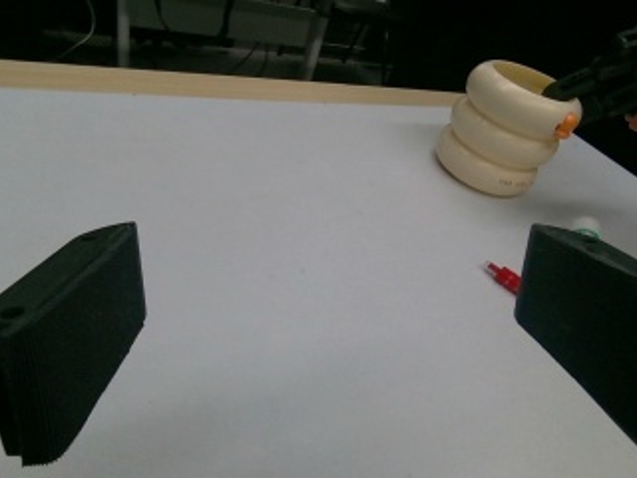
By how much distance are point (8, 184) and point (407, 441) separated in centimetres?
27.4

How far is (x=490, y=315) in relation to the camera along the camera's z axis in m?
0.29

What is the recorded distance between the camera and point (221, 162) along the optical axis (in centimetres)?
34.0

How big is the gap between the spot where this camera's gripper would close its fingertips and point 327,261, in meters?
0.18

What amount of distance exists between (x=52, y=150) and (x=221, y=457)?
0.24m

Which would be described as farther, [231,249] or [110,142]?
[110,142]

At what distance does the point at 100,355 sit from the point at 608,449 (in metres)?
0.28

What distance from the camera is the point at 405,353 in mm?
251

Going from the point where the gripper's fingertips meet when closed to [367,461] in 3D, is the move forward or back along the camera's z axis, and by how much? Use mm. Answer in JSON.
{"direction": "forward", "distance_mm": 85}

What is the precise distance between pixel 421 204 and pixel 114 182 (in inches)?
9.58

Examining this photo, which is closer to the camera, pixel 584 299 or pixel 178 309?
pixel 584 299

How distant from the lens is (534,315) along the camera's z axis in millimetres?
99

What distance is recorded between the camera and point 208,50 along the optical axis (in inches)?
82.50

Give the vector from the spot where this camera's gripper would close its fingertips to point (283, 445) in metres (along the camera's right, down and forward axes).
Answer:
(-0.021, 0.085, 0.079)

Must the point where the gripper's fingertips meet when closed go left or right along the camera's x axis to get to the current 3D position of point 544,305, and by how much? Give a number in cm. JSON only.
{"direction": "right", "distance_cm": 4.4}

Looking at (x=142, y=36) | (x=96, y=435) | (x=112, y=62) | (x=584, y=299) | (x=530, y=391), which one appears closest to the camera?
(x=584, y=299)

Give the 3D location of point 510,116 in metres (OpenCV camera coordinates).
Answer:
(0.163, -0.104, 0.372)

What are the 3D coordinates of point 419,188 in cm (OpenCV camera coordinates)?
(9.0, -4.6, 39.4)

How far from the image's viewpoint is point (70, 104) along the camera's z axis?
0.34 meters

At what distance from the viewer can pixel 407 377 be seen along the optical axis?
0.783 ft

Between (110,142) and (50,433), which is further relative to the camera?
(110,142)

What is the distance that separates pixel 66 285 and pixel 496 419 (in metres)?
0.23

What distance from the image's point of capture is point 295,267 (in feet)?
0.91

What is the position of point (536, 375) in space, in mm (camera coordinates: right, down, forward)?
(133, 83, 267)

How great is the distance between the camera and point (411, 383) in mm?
236

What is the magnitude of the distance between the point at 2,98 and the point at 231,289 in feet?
0.81

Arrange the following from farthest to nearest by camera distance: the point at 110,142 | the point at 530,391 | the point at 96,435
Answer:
the point at 110,142, the point at 530,391, the point at 96,435
